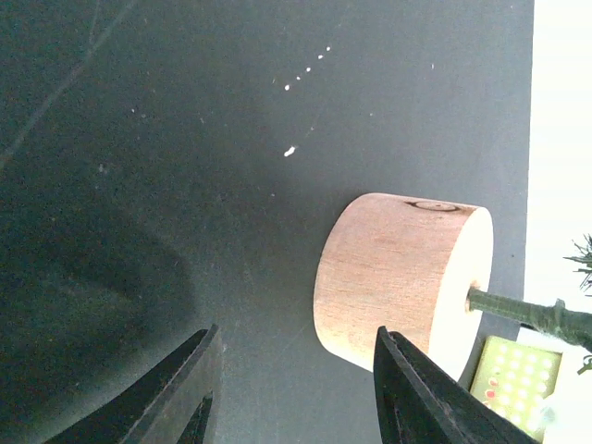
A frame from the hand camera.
the surface at (317, 290) depth value (cm):
14.9
the surface at (137, 324) depth estimate (cm):
9.1
the surface at (287, 193) depth from viewpoint (cm):
12.8
more remote of the surface at (494, 389) and the surface at (116, 307):
surface at (494, 389)
the surface at (407, 109) farther than the surface at (274, 205) by (cm):
6.7
